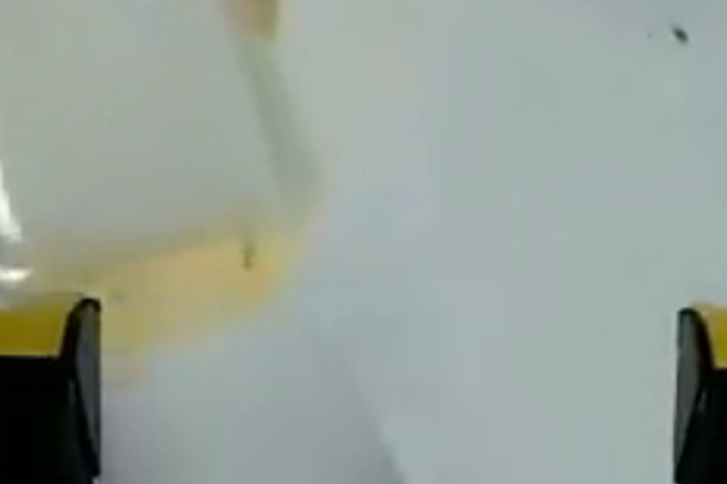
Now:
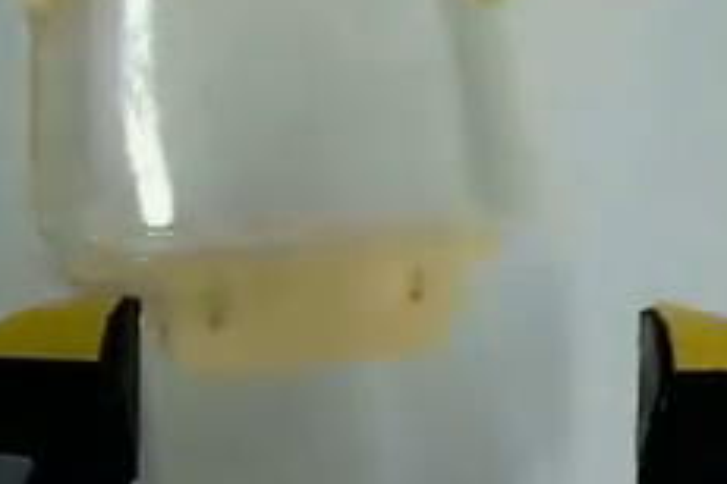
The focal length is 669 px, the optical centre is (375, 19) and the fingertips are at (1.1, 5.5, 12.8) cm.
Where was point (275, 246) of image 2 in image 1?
[122, 242]
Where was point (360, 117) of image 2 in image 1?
[173, 139]
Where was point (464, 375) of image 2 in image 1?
[300, 321]
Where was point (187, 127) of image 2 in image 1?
[33, 162]
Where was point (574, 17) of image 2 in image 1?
[339, 44]
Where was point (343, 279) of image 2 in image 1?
[191, 258]
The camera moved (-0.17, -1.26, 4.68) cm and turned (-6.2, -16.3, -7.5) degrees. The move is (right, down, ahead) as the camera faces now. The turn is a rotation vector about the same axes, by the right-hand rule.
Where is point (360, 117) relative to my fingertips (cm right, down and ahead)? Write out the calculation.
In image 1: (173, 139)
Lens distortion: small
Without the rotation = (173, 139) rotated by (6.2, 16.3, 7.5) degrees = (362, 48)
Disparity in y = 48 - 117 = -69 px
Pixels from centre = 48 - 19 = 29 px
Depth = (focal length * move down - pixels from centre * move ahead) / disparity = (669 * (-1.26) - 29 * 4.68) / (-69) = (-842.94 - 135.72) / (-69) = -978.66 / (-69) = 14.2 cm
Right of the camera = (x - centre x) * depth / focal length = (360 - 375) * 14.2 / 669 = -0.3 cm
Down from the camera = (y - centre y) * depth / focal length = (117 - 19) * 14.2 / 669 = 2.1 cm
From the fingertips = (right, down, depth) - fingertips = (-0.3, 2.1, 14.2) - (1.1, 5.5, 12.8) = (-1.4, -3.4, 1.4) cm
Would closing now pinch that exact spot? no
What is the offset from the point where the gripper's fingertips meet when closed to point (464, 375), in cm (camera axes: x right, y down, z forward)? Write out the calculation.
In image 1: (300, 321)
Lens distortion: too large to triangulate
Depth ≈ 13.5 cm
Right of the camera ≈ 2.0 cm
Down from the camera ≈ 8.1 cm
From the fingertips = (right, down, depth) - fingertips = (2.0, 8.1, 13.5) - (1.1, 5.5, 12.8) = (0.9, 2.6, 0.7) cm
Would closing now pinch that exact spot? no
